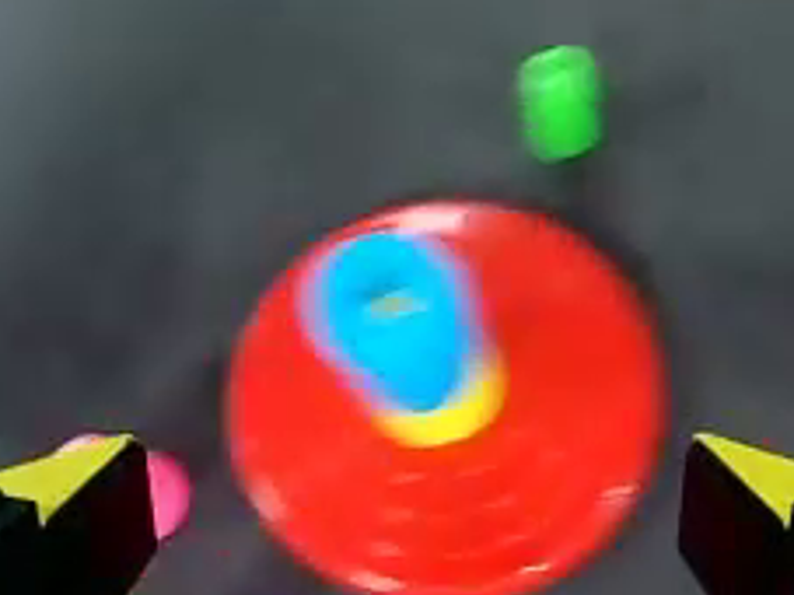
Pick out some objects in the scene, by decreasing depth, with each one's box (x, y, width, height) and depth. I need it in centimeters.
1. green plastic cylinder: [518, 46, 84, 115]; 31.6 cm
2. pink plastic cylinder: [56, 434, 136, 105]; 28.5 cm

